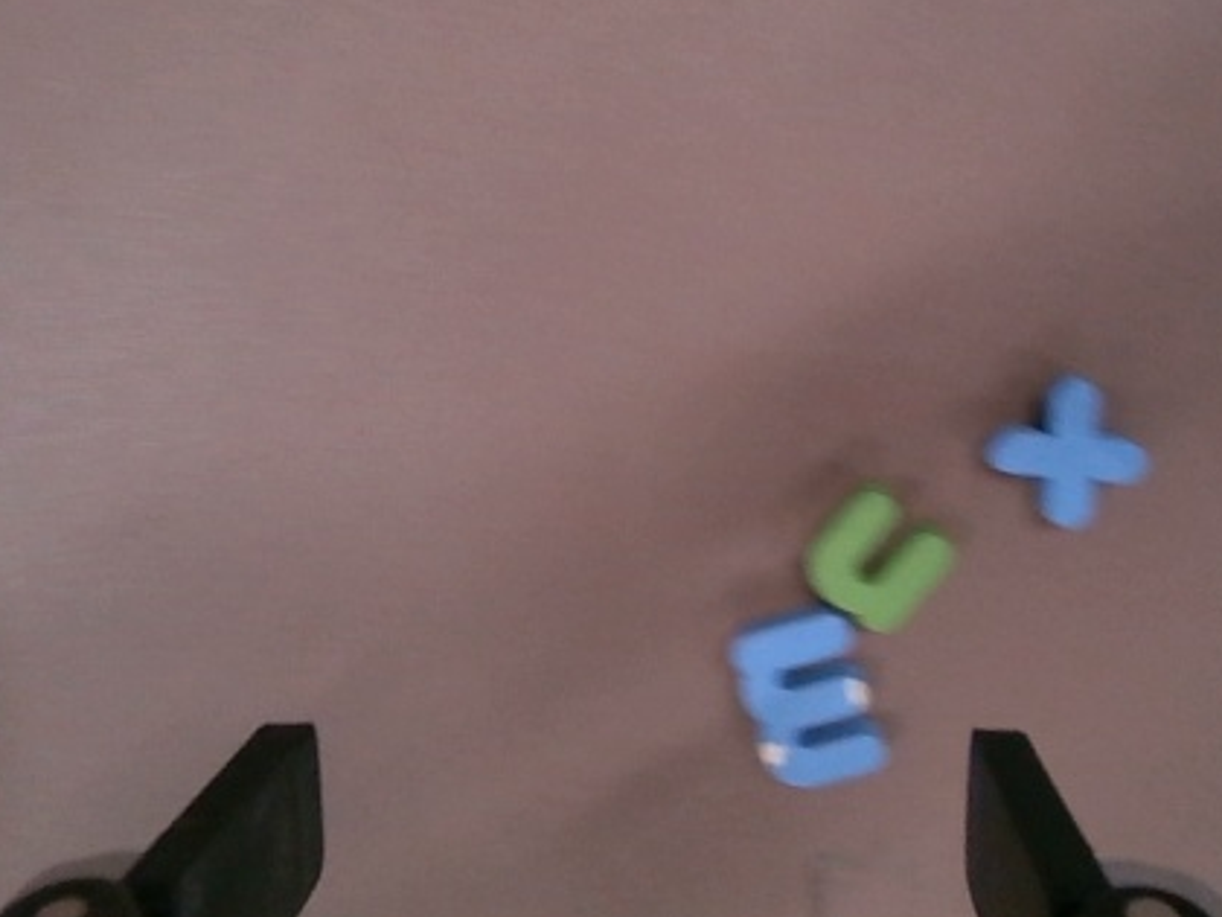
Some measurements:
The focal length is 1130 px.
Set the gripper width for the small green letter: how wide is it? Use a full sentence.
A gripper closing on the small green letter needs an opening of about 0.03m.
what is distance of the table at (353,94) to the camera
Use a full sentence.
The camera sees the table at a depth of 0.21m.
Tell me the distance from the viewpoint to the small green letter. Use a full sentence.
The depth of the small green letter is 0.23m.
